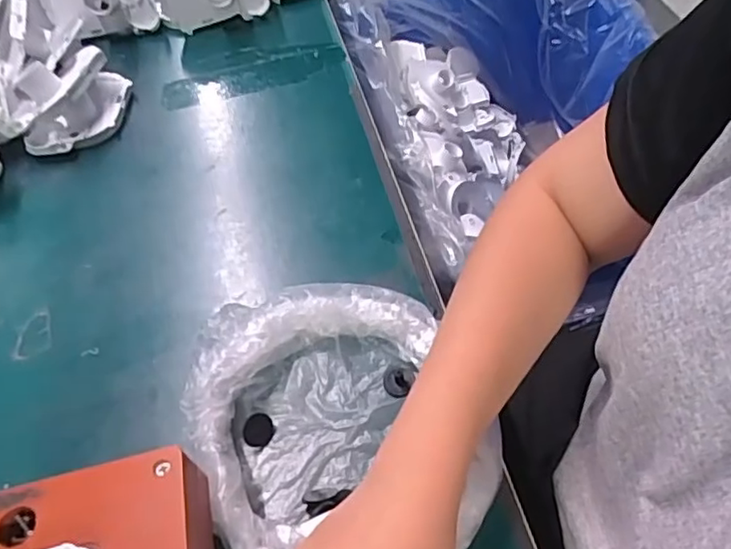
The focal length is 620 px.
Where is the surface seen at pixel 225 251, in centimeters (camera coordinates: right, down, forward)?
(-10.4, -1.7, 47.5)

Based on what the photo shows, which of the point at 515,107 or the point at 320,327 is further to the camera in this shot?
the point at 515,107

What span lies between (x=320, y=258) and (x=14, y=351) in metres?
0.215

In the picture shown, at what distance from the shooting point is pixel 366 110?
0.554 m

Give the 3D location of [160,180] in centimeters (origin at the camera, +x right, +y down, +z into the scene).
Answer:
(-16.6, -7.6, 52.1)

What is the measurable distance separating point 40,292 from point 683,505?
43.5cm

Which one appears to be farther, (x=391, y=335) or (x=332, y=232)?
(x=332, y=232)

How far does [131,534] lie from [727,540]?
0.841 ft

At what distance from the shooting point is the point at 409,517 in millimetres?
277

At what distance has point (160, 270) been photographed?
47.1cm

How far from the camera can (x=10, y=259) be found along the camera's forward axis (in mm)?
491

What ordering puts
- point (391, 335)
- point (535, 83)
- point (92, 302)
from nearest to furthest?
point (391, 335)
point (92, 302)
point (535, 83)

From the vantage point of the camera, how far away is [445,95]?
2.907 feet

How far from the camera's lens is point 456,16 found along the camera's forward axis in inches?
36.82

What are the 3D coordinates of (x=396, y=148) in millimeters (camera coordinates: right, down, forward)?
(37, -142, 705)

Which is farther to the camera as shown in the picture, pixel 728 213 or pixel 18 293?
pixel 18 293

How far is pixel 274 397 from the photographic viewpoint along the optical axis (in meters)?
0.396

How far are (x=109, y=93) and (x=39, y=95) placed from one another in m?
0.061

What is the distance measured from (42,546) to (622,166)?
337 millimetres

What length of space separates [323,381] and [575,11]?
73.4 centimetres

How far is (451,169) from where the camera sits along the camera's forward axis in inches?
29.69

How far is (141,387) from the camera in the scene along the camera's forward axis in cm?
41.4

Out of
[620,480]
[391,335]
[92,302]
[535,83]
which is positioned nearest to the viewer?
[620,480]
